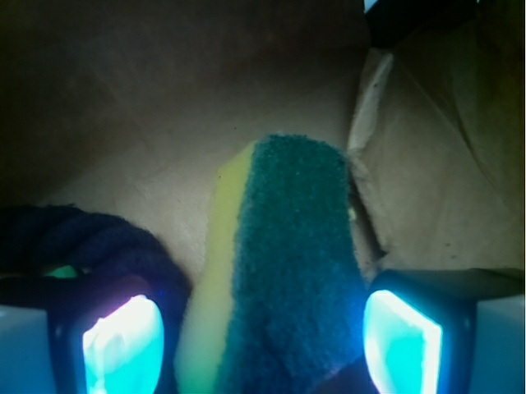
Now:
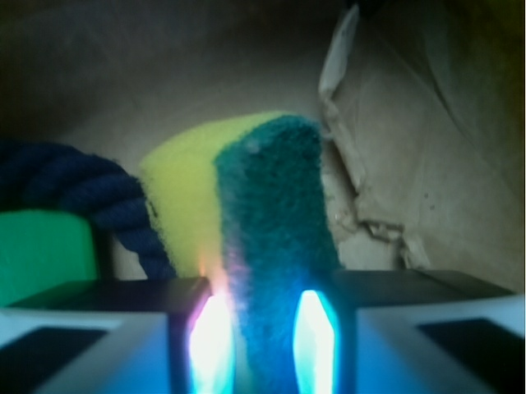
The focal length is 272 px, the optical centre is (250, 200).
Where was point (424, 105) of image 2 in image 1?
[448, 146]
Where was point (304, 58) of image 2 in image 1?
[324, 91]
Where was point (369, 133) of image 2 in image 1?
[393, 180]
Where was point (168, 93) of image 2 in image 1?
[180, 132]
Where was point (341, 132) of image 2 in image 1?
[369, 191]
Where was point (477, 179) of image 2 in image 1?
[497, 225]
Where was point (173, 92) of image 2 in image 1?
[185, 130]
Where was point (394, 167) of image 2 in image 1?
[417, 216]
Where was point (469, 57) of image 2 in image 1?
[497, 97]
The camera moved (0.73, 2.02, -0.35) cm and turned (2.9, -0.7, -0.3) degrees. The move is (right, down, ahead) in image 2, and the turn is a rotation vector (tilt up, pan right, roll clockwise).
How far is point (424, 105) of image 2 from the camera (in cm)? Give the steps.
In image 1: (448, 146)
Lens distortion: too large to triangulate
Depth by eye ≈ 9.2 cm
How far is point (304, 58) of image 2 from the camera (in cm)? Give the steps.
In image 1: (324, 91)
Lens distortion: small
Without the rotation = (324, 91) rotated by (-2.9, 0.7, 0.3) degrees = (327, 107)
Shift in y = 107 - 58 = 49 px
Pixels from centre = 107 - 200 = -93 px
Depth = (focal length * move down - pixels from centre * move ahead) / shift = (272 * 2.02 - (-93) * (-0.35)) / 49 = (549.44 - 32.55) / 49 = 516.89 / 49 = 10.5 cm
